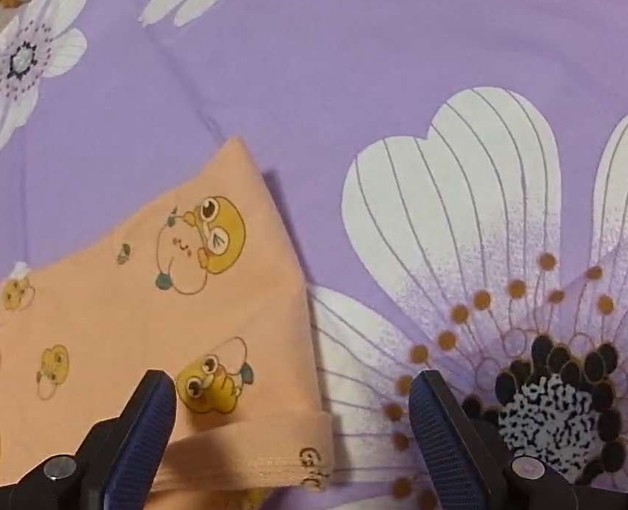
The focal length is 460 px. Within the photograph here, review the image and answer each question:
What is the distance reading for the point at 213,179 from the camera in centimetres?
18.2

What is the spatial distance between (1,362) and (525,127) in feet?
0.944

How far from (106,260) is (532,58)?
22.6 cm

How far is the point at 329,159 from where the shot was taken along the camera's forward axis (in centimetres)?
19.2

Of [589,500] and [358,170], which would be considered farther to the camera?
[358,170]

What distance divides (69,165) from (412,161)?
0.256 m

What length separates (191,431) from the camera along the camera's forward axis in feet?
0.450

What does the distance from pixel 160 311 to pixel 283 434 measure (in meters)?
0.089

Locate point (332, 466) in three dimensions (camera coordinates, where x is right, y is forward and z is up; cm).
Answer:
(0.5, 11.3, -5.6)

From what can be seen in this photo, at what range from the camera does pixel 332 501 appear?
11.8 centimetres

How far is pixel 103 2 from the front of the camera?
43.8 cm

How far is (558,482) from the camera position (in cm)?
6.8

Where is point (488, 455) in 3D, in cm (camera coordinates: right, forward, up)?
(3.4, 7.8, -3.9)

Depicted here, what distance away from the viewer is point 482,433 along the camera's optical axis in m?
0.086

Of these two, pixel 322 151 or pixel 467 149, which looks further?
pixel 322 151

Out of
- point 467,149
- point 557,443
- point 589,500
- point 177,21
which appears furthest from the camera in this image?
point 177,21

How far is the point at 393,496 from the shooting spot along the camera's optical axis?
0.369 feet

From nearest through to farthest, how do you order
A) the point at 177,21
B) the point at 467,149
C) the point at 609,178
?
the point at 609,178, the point at 467,149, the point at 177,21

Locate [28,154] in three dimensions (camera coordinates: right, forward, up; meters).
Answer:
(-0.265, 0.359, 0.096)

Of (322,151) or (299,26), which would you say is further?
(299,26)

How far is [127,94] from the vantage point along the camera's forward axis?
317mm

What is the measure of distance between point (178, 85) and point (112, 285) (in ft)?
0.511

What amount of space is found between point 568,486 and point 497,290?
0.075 meters
